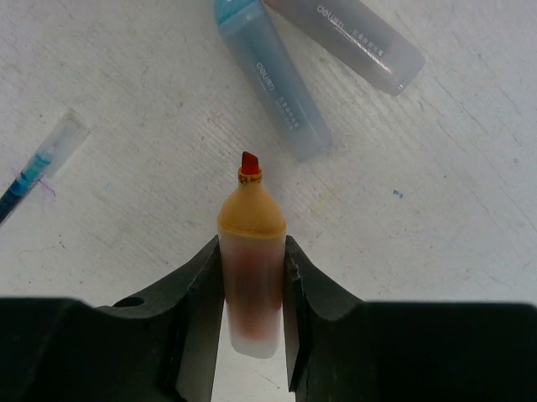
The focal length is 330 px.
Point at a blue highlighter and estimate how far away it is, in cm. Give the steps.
Pixel: (247, 29)
Edges: (251, 85), (293, 63)
Size in pixels = sqrt((293 - 251)**2 + (85 - 63)**2) = 47 px
True size ~ 2.3 cm
Distance from the camera = focal length * true size / size in pixels = 330 * 2.3 / 47 = 16.1 cm
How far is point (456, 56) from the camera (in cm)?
16.0
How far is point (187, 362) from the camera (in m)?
0.072
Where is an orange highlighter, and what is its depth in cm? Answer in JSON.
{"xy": [252, 226], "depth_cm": 11.7}
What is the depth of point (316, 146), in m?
0.172
